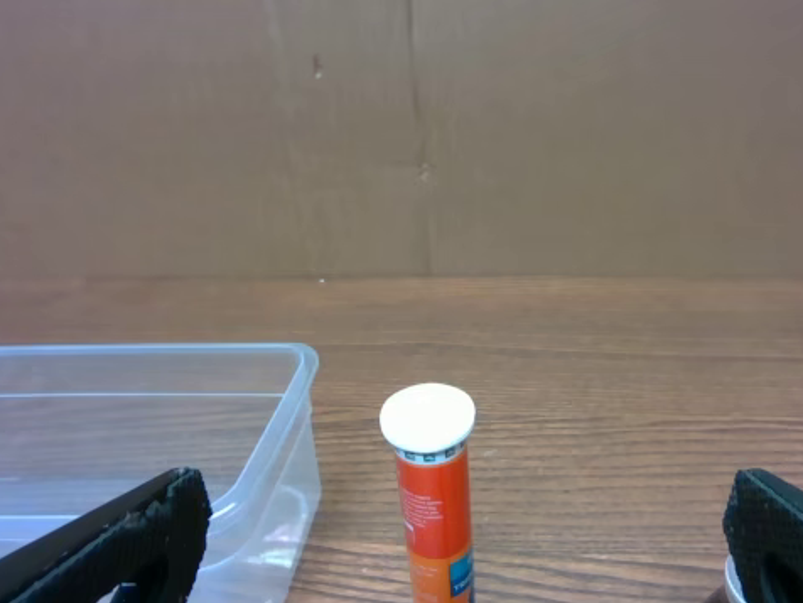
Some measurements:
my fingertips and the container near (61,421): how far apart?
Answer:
That's about 15.0in.
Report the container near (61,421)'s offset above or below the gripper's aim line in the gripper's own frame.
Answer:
You'd move 6.1in down.
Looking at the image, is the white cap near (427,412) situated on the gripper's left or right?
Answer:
The answer is left.
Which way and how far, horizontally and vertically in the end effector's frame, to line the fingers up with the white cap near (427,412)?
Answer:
Move 0.5in left and 1.9in down.
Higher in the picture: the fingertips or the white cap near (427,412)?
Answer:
The white cap near (427,412) is higher in the picture.
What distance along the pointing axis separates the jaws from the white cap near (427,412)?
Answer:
Around 3.6in to go.
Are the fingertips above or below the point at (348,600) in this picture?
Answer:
In the picture, the fingertips are above the point at (348,600).
